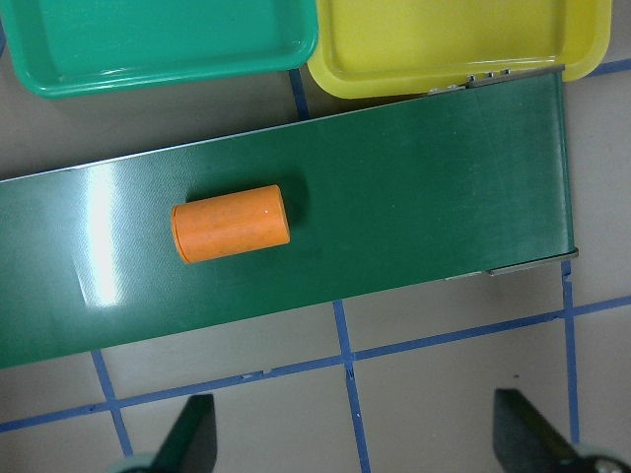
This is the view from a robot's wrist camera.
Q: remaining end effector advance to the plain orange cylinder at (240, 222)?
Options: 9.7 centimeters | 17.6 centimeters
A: 17.6 centimeters
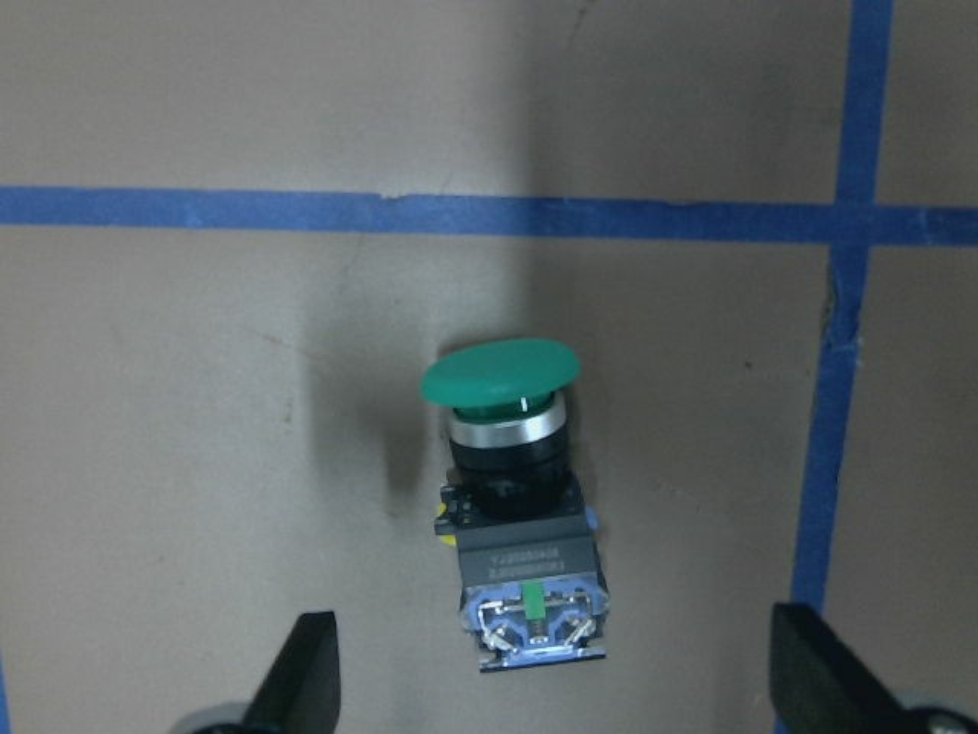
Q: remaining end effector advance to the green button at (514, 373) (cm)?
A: 0.9 centimeters
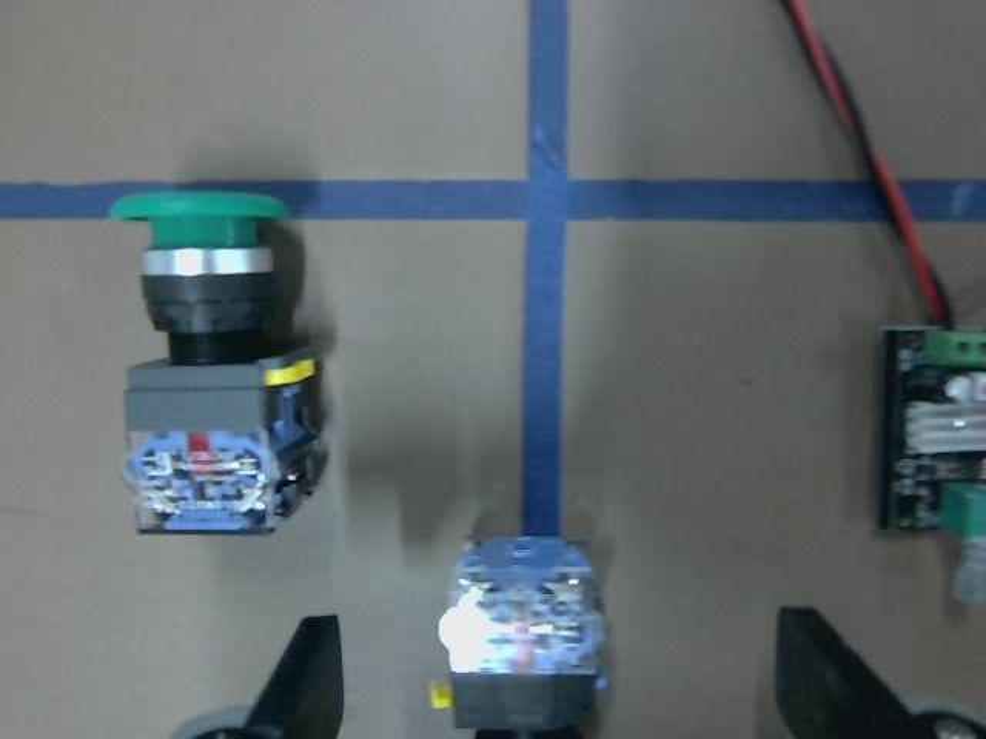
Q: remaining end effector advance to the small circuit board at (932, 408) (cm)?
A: 1.1 centimeters
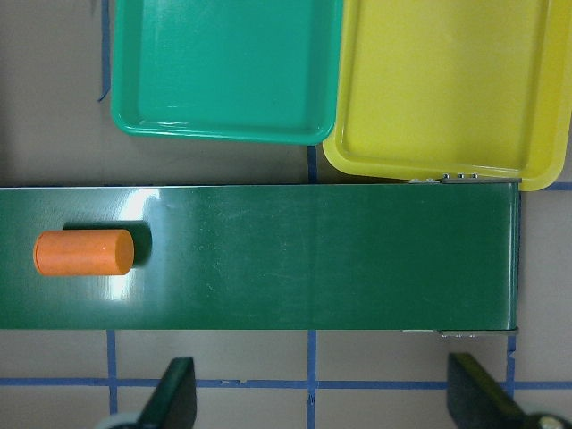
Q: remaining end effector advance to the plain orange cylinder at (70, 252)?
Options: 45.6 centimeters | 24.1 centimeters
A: 24.1 centimeters
